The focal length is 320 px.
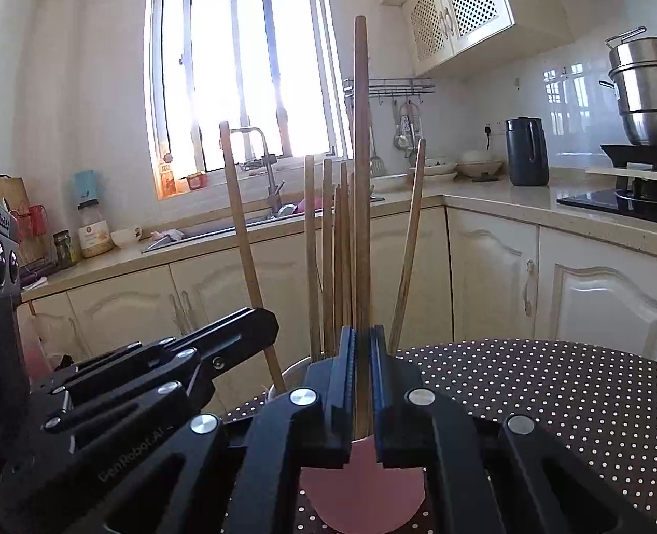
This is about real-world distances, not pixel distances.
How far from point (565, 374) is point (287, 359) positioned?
34.23 inches

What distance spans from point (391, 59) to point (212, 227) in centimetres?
119.3

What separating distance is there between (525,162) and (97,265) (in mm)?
1467

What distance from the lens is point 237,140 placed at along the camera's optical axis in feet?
4.67

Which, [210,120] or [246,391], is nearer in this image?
[246,391]

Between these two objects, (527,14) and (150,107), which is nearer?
(527,14)

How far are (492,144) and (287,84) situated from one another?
3.629 ft

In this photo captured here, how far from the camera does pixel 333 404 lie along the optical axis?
8.4 cm

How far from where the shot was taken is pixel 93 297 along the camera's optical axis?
82.5 centimetres

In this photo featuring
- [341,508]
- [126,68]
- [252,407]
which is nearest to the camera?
[341,508]

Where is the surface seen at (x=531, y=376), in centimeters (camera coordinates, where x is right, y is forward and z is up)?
(20.4, 26.4, -11.6)

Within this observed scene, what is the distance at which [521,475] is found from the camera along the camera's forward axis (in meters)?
0.05

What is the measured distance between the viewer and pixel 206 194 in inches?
54.21

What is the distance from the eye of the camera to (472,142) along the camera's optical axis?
4.914 feet

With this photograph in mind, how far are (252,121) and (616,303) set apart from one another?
1588mm

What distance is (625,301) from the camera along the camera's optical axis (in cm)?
38.0

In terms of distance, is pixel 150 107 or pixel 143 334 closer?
pixel 143 334

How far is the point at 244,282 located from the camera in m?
0.91

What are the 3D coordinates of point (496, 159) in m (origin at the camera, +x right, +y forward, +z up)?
(0.829, 1.361, 0.537)

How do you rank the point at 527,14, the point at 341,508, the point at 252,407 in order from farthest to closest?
the point at 527,14 → the point at 252,407 → the point at 341,508

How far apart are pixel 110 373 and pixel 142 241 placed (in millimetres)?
1265

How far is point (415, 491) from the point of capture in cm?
14.8

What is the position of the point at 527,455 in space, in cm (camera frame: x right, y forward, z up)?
(4.3, 5.2, -4.4)
